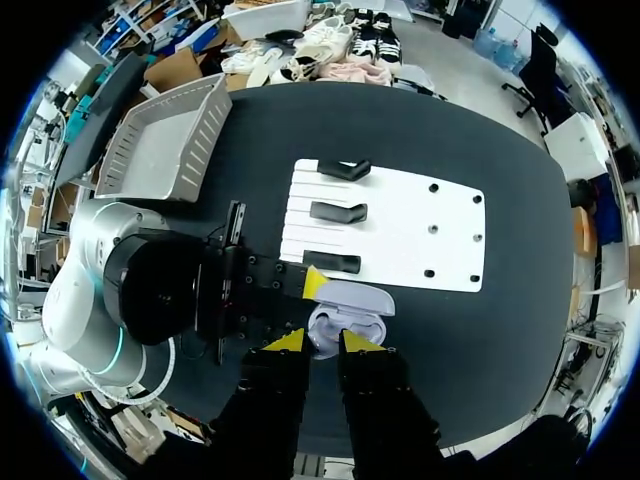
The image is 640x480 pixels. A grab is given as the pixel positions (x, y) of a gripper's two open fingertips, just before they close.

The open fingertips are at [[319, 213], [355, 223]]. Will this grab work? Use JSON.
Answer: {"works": false, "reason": "too_narrow"}

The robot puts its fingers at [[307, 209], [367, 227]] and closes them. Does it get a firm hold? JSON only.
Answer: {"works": true}

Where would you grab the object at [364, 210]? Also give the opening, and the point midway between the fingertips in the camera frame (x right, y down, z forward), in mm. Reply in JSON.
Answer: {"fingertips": [[336, 231], [339, 200]], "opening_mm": 41, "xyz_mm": [18, -45, 267]}

